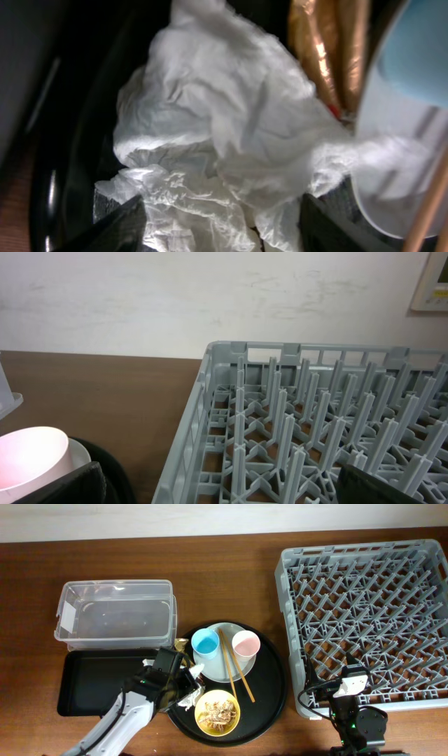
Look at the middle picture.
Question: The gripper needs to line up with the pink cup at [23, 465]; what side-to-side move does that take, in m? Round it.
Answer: 0.18 m left, approximately.

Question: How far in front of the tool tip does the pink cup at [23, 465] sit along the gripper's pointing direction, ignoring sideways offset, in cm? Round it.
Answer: Around 10 cm forward.

